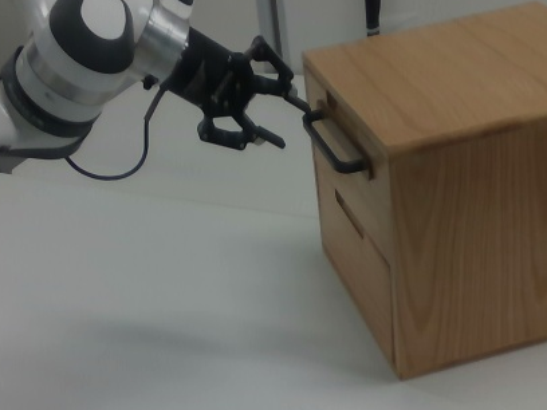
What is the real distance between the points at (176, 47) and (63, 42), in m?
0.149
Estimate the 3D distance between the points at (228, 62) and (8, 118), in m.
0.256
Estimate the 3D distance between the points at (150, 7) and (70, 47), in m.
0.143
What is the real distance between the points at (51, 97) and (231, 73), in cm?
22.6
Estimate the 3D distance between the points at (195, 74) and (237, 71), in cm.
5.9
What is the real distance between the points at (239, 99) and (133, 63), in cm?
13.8
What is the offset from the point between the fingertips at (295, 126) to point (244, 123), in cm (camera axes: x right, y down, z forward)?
-6.2, 0.2, -3.3
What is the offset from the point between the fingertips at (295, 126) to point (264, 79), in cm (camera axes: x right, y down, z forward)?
-3.8, -4.9, -4.1
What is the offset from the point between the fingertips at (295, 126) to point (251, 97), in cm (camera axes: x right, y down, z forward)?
-5.4, -2.8, -4.4
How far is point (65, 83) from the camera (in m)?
0.782
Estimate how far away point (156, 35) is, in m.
0.864
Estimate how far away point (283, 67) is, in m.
0.940
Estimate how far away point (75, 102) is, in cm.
80.2
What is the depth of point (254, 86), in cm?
94.0
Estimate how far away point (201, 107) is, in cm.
95.2
